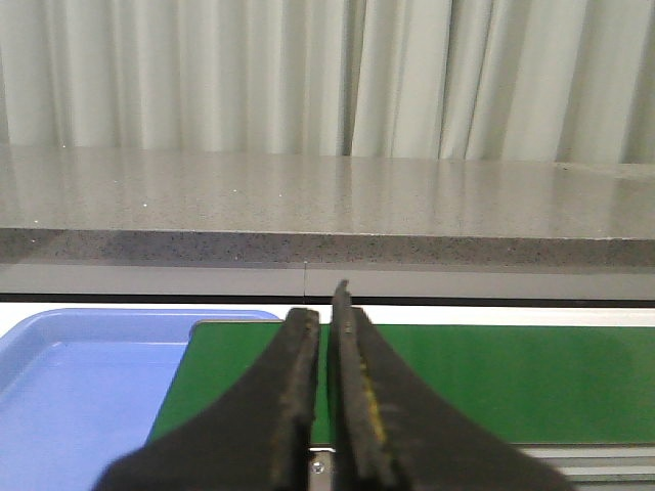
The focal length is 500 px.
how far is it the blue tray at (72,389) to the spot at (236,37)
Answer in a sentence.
The real-world distance between the blue tray at (72,389) and the spot at (236,37) is approximately 0.842 meters.

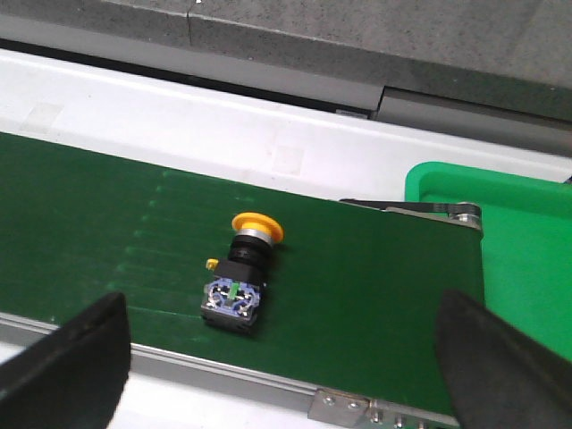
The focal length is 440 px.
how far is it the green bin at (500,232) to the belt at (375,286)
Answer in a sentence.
The real-world distance between the green bin at (500,232) and the belt at (375,286) is approximately 0.189 meters.

